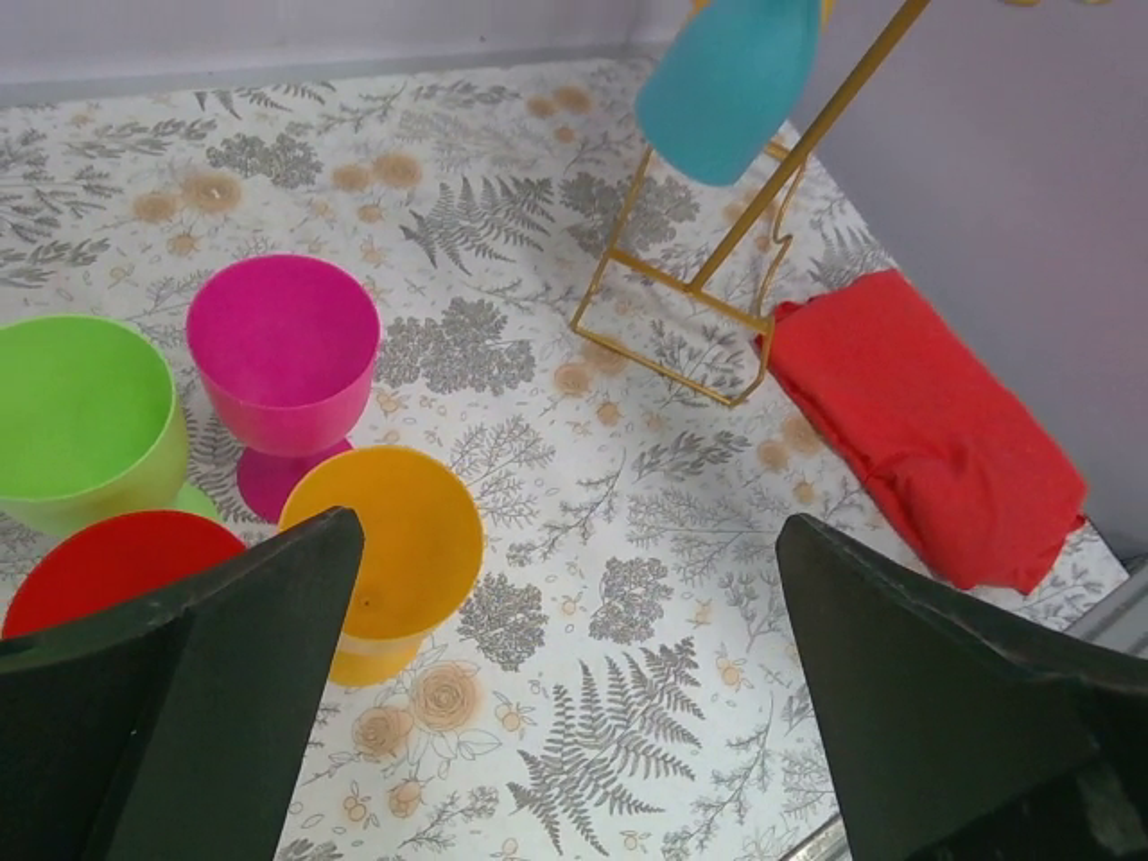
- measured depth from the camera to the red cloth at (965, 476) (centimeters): 58.2
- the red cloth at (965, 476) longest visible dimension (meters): 0.307
